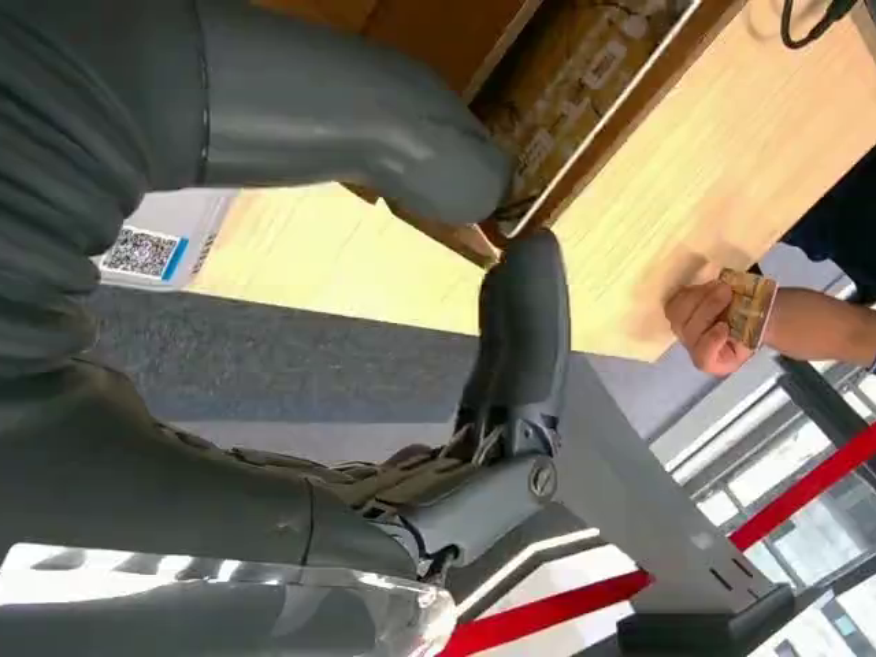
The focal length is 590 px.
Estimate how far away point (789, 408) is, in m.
3.632
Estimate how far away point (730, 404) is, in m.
3.322
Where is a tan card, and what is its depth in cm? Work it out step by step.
Position in the image: (745, 305)
Opposite edges: (731, 338), (751, 272)
Apparent size = sqrt((751 - 731)**2 + (338 - 272)**2) = 69 px
True size ~ 5.7 cm
Depth = focal length * true size / apparent size = 590 * 5.7 / 69 = 48.7 cm
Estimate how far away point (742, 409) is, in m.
3.428
